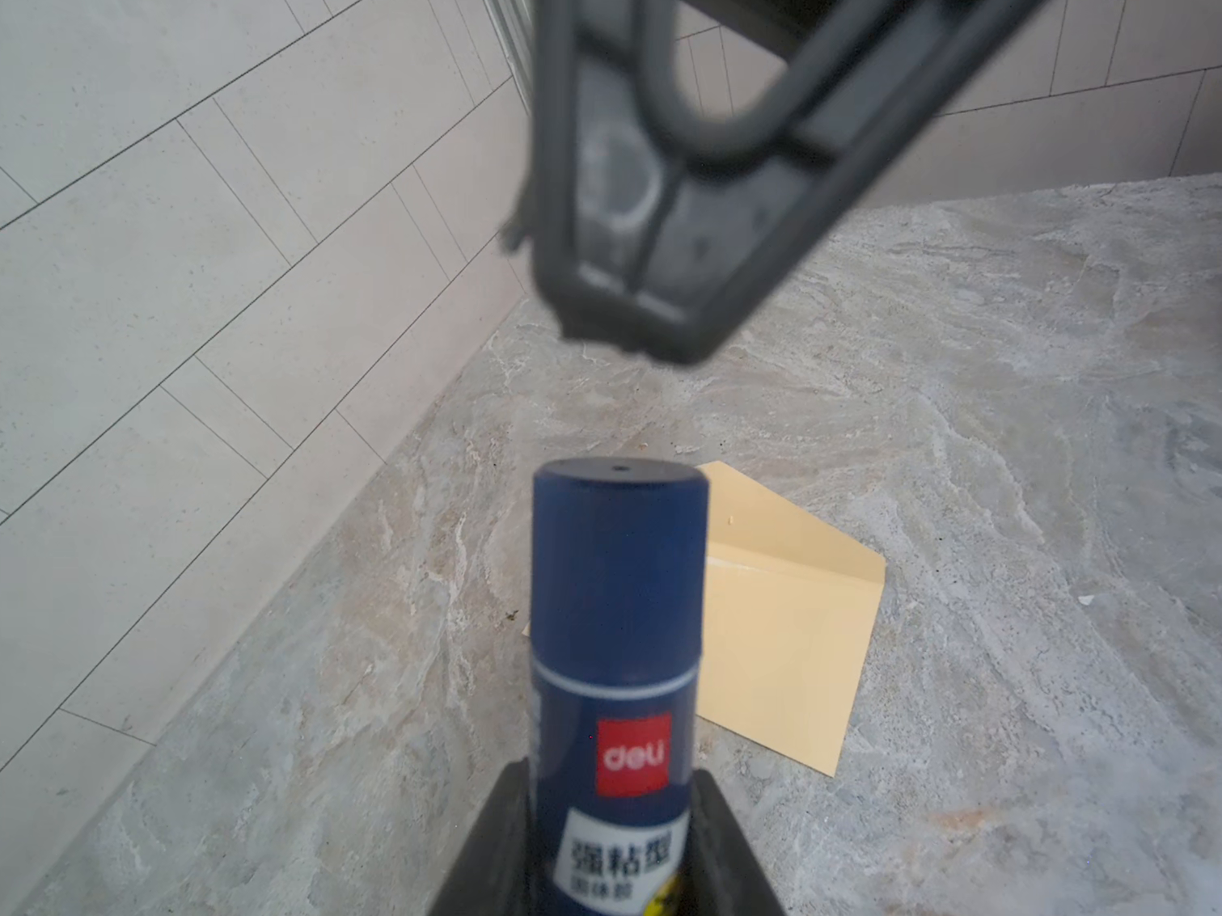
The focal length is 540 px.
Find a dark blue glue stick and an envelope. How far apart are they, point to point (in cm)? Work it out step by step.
Dark blue glue stick: pixel (619, 522), depth ≈ 6.7 cm
Envelope: pixel (792, 583), depth ≈ 35.0 cm
Difference across the image ≈ 13.7 cm
Depth difference = 35.0 - 6.7 = 28.3 cm
Distance = √(difference across the image² + depth difference²) = √(13.7² + 28.3²) = 31.4 cm
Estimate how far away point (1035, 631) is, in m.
0.285
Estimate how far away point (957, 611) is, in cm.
30.4
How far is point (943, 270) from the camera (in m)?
0.472
